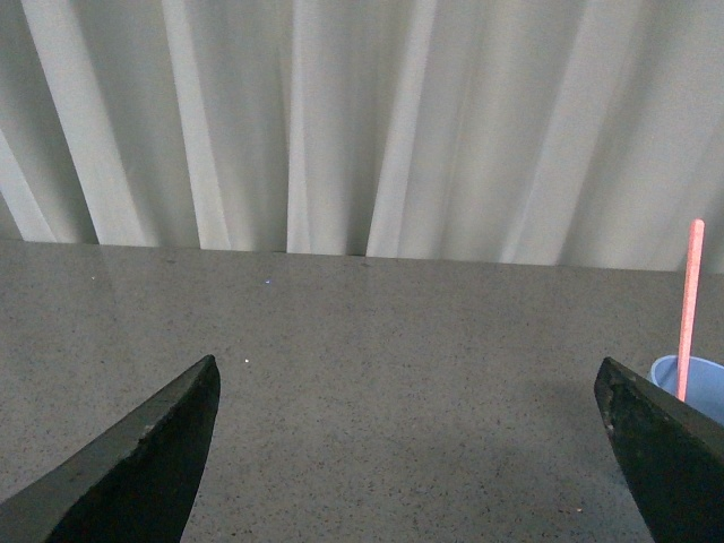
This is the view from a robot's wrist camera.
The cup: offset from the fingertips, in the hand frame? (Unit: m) right by 0.263 metres, down by 0.180 metres and forward by 0.185 metres
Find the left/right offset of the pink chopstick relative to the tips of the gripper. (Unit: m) right by 0.214 metres
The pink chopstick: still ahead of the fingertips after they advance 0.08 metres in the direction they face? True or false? true
